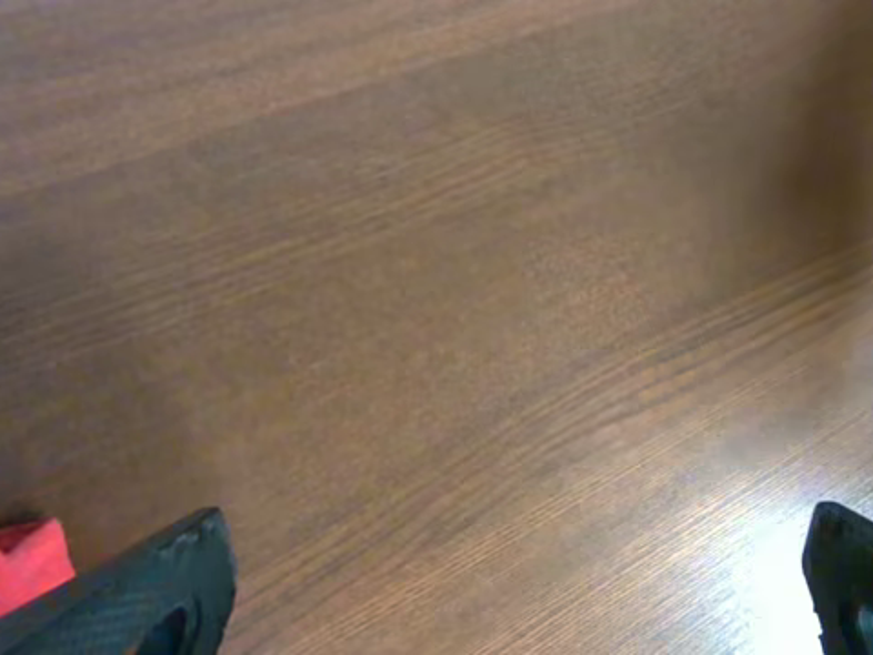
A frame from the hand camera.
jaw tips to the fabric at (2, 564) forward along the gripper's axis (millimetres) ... 93
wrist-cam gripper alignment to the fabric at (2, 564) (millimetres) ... left 203, down 111
